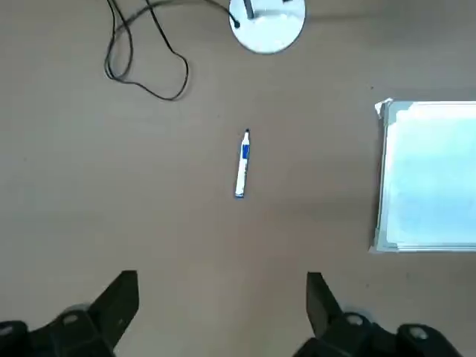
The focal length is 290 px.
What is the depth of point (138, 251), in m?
0.61
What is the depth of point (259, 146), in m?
0.57
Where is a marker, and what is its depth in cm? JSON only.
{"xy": [242, 164], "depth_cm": 57.5}
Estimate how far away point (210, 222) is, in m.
0.60
